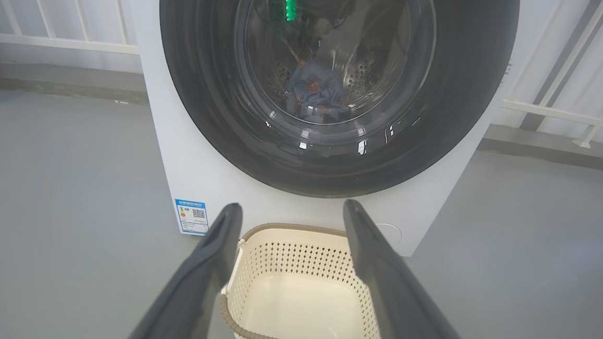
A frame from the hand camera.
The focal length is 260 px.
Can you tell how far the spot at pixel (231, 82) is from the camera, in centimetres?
39.7cm
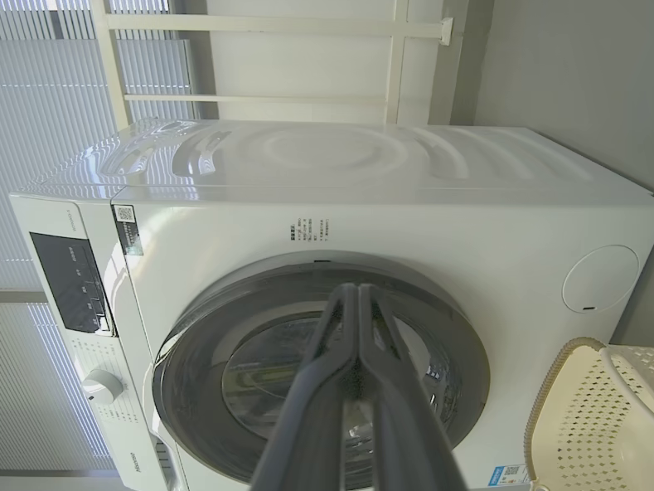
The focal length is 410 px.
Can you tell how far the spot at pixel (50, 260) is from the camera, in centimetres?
49.5cm
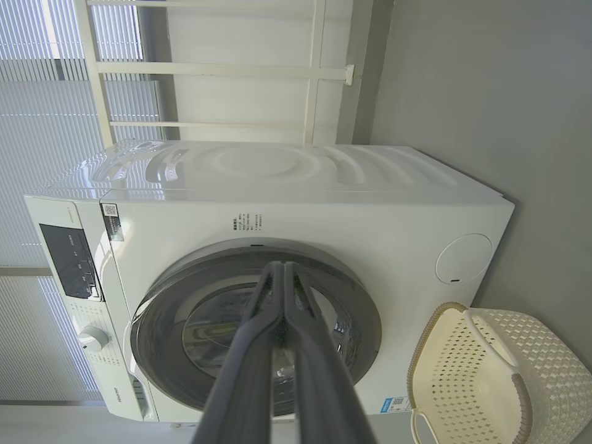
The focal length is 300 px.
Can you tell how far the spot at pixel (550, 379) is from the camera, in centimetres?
35.7cm
